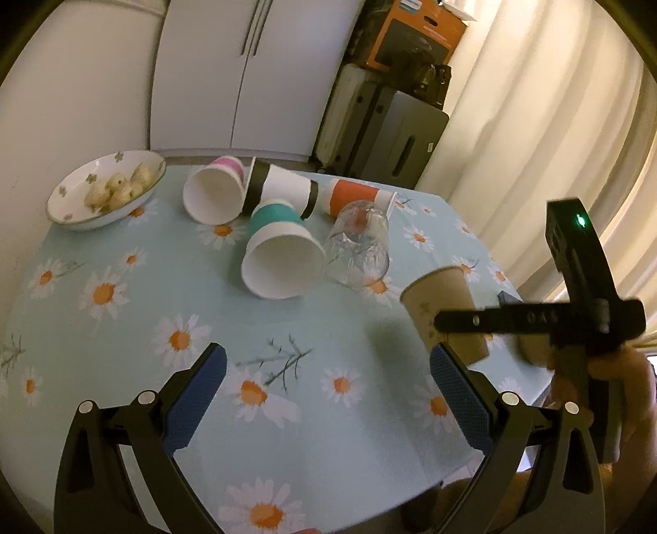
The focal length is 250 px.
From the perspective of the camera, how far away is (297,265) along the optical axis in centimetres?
22.8

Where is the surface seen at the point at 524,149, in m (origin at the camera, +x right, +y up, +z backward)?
(0.737, 0.475, -0.657)

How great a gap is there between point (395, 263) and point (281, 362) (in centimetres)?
21.1

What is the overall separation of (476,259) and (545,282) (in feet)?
1.544

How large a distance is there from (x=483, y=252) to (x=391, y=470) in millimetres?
468

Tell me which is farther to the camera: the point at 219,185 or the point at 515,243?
the point at 515,243

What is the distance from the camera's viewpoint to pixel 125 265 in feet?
0.665

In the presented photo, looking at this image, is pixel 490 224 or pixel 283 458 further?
pixel 490 224

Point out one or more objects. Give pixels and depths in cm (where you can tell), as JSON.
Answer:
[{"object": "teal-band cup", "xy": [279, 255]}, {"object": "black-band cup", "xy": [283, 187]}, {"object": "pink cup", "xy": [216, 191], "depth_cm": 25.9}, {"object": "orange-band cup", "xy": [357, 197]}, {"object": "clear glass", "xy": [357, 247]}, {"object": "white cabinet", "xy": [246, 74], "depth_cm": 95.0}]

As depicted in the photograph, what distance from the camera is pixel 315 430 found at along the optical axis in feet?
0.549

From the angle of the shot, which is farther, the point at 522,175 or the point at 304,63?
the point at 304,63

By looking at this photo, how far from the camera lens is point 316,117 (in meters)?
1.266

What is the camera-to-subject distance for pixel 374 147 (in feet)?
3.222

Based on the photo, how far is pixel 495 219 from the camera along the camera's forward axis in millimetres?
853

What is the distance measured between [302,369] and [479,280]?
346 mm

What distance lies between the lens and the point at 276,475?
0.135 meters

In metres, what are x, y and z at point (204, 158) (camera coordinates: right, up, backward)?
(-0.720, 0.667, -1.220)

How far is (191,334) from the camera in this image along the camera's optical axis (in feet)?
0.616
